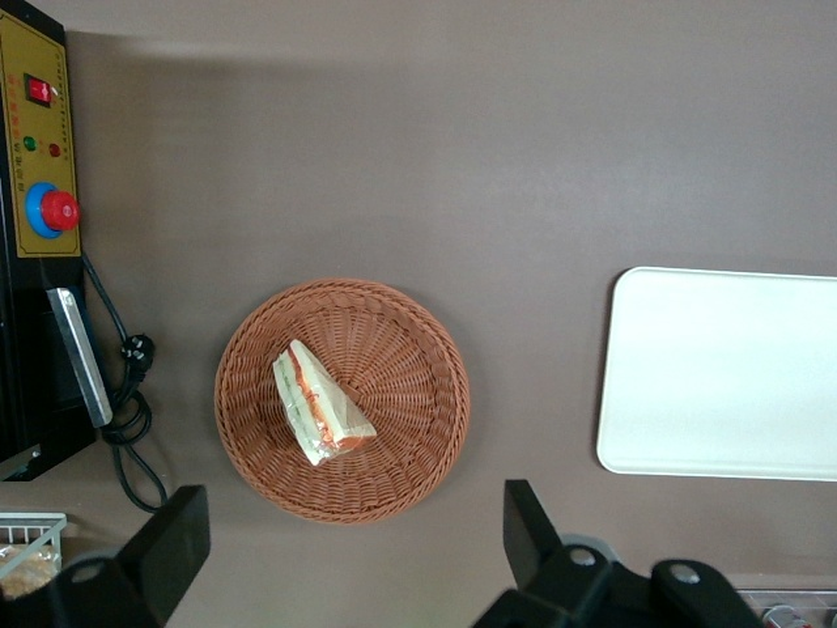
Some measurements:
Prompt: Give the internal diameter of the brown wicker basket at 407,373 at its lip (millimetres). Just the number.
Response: 275

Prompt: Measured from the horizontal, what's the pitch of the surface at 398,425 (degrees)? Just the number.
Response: 3

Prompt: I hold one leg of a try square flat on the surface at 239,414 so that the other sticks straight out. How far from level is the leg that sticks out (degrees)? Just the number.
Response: 31

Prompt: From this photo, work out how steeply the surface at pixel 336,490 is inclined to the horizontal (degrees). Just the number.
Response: 45

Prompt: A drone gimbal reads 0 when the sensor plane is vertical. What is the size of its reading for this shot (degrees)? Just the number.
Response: 83

